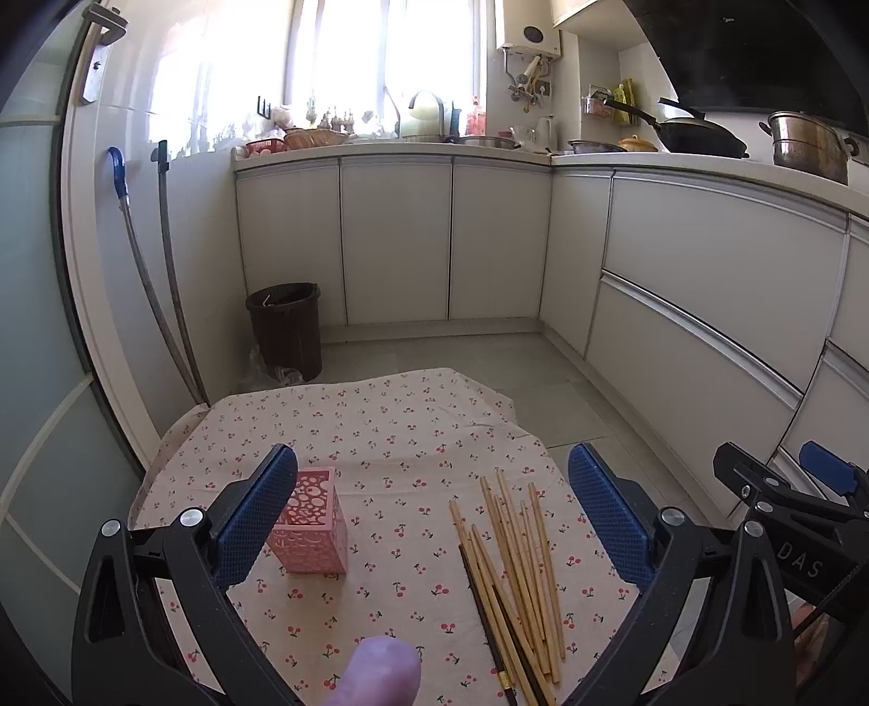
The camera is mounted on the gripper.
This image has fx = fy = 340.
[request] is the white cabinets @ (396, 239) thinner than 30 cm across
a: Yes
b: No
[reply] b
[request] Can you see whether the cherry-print cloth @ (379, 434) or the dark waste bin @ (285, 328) is farther from the camera?
a: the cherry-print cloth
b: the dark waste bin
[reply] b
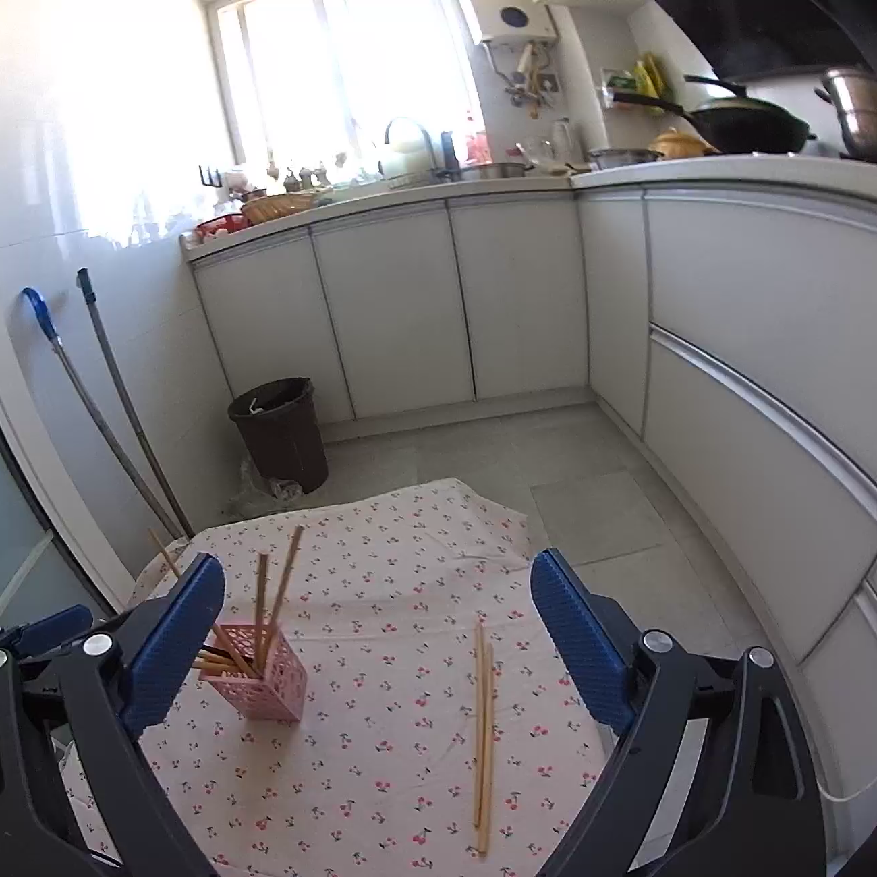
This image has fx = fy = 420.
[request] is the bin @ (282, 432) thinner than 10 cm across
a: No
b: Yes
[reply] a
[request] Can you see whether the bin @ (282, 432) or the cherry-print bench @ (386, 763) is farther from the camera?
a: the bin
b: the cherry-print bench
[reply] a
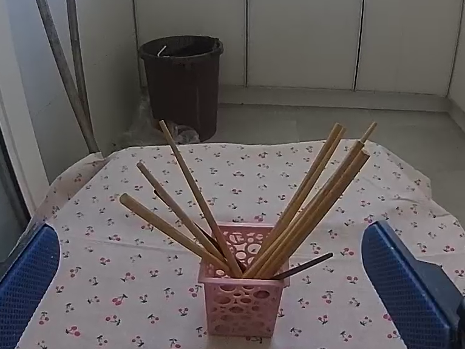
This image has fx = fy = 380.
[request] is the brown bin @ (181, 85) thinner than 11 cm across
a: Yes
b: No
[reply] b
[request] Can you see whether the brown bin @ (181, 85) or the pink holder @ (243, 297) is farther from the camera?
a: the pink holder
b: the brown bin
[reply] b
